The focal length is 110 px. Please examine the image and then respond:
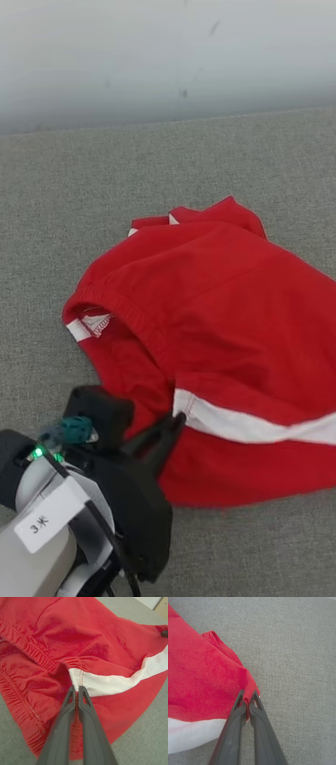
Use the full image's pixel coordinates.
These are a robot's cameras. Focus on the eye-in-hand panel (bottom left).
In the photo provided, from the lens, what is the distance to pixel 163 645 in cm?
21.8

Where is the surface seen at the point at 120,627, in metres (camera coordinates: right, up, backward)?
(0.060, 0.089, -0.191)

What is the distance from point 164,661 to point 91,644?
0.146 m

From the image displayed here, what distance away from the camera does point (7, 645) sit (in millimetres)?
119

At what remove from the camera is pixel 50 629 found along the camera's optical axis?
12.2cm

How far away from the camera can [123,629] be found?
0.634ft

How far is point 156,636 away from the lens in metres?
0.221

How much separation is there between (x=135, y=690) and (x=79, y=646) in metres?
0.099

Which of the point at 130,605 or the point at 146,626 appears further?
the point at 130,605

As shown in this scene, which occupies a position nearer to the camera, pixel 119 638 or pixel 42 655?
pixel 42 655

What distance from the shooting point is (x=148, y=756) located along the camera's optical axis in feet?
0.465

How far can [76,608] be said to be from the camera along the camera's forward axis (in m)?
0.134

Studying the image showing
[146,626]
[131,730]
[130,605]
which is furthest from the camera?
[130,605]

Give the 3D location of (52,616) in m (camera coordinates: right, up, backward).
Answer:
(-0.033, 0.068, -0.116)

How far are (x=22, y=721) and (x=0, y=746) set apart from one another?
0.085ft

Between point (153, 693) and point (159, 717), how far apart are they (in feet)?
0.115

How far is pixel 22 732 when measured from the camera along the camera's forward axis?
3.85 inches
